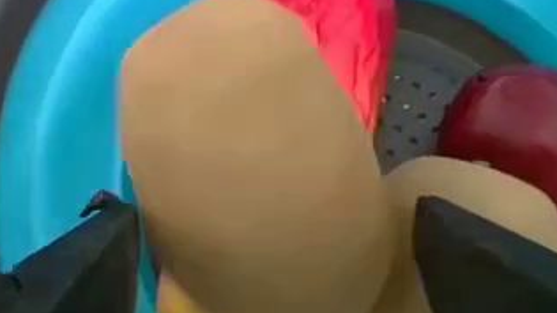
Who's farther from the camera here, pixel (400, 36) or pixel (317, 232)?
(A) pixel (317, 232)
(B) pixel (400, 36)
Answer:
B
Who's farther from the camera here, pixel (193, 20) or pixel (492, 163)?
(A) pixel (193, 20)
(B) pixel (492, 163)
Answer:
B
Who's farther from the camera here, pixel (30, 283) or pixel (297, 227)?
(A) pixel (30, 283)
(B) pixel (297, 227)
Answer:
B
Distance of pixel (317, 232) relative to pixel (30, 283)?
(A) 2.3 cm
(B) 19.9 cm
(C) 9.6 cm
(D) 4.7 cm
Answer:
D
If I'm looking through this camera, how far away is pixel (487, 110)?
(A) 32.1 cm
(B) 15.5 cm
Answer:
B
What distance is there between pixel (487, 110) and pixel (400, 36)?
(A) 8.0 cm
(B) 5.6 cm
Answer:
B
Find the distance between pixel (297, 227) and pixel (492, 163).
(A) 7.7 cm
(B) 16.4 cm
(C) 73.8 cm
(D) 34.8 cm
Answer:
A
